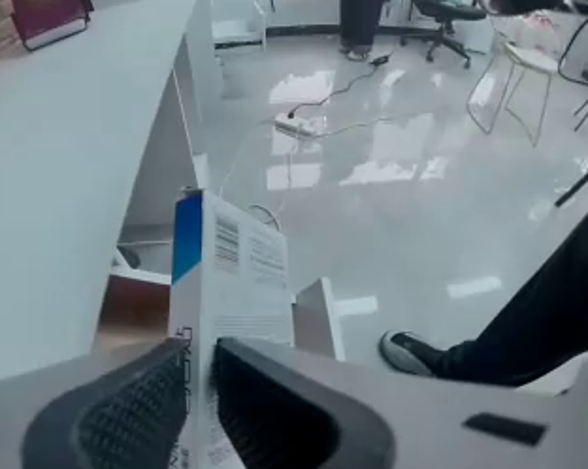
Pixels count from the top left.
the spot at pixel column 323, row 97 depth estimate = 5.2 ft
camera-to-spot at pixel column 351, row 181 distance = 4.1 ft
additional distance the spot at pixel column 240, row 151 beyond the spot at pixel column 87, row 81 = 3.3 ft
the spot at pixel column 426, row 81 distance from lens = 5.9 ft
depth to the spot at pixel column 70, row 177 = 0.6 ft
distance camera to the spot at pixel column 443, row 145 = 4.7 ft
the spot at pixel column 87, row 81 distance from the spot at pixel column 70, row 177 = 0.7 ft
